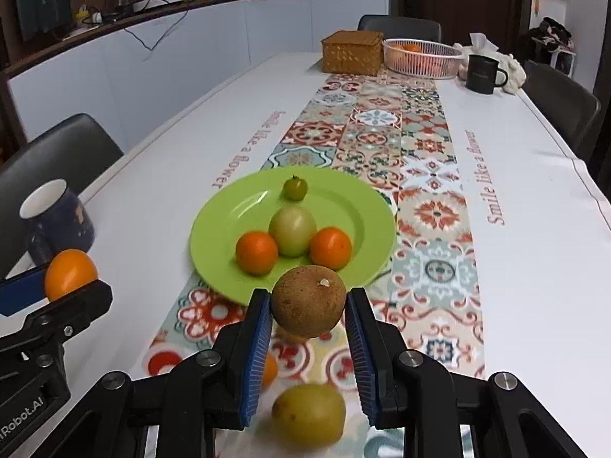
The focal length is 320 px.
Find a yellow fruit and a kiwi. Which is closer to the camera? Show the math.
Yellow fruit: at (308, 413), depth ≈ 16.7 cm
Kiwi: at (308, 298), depth ≈ 10.8 cm
Compare the depths: 10.8 < 16.7
Closer: kiwi
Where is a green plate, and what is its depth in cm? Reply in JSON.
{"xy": [343, 201], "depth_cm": 38.0}
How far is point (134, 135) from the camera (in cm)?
111.4
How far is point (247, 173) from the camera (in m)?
0.459
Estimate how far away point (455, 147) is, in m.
0.500
